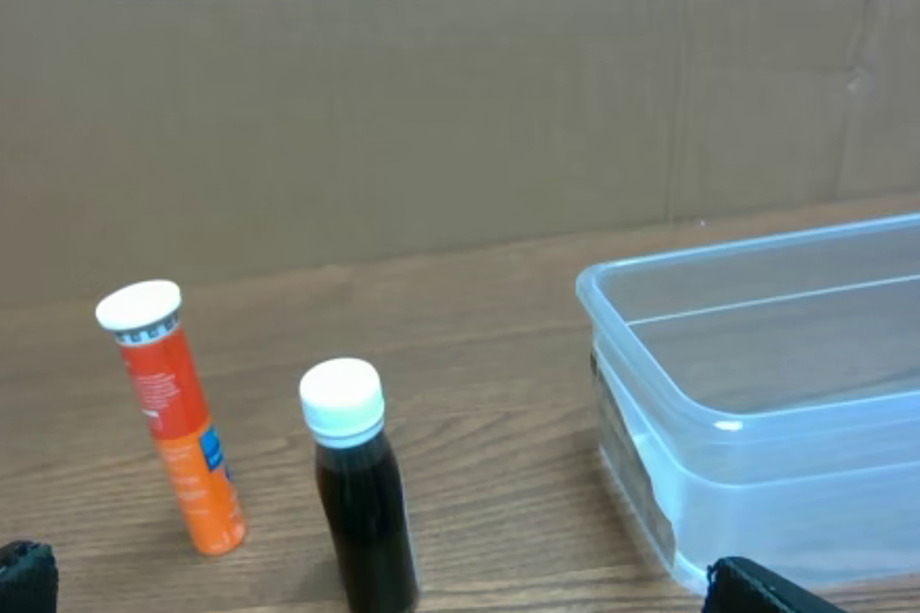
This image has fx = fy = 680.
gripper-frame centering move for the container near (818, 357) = 23 centimetres right, 9 centimetres down
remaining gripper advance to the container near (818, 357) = 25 centimetres
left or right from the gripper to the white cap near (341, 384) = left
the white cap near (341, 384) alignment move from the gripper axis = 1 centimetre left; 5 centimetres down
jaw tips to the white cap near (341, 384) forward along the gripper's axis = 14 centimetres
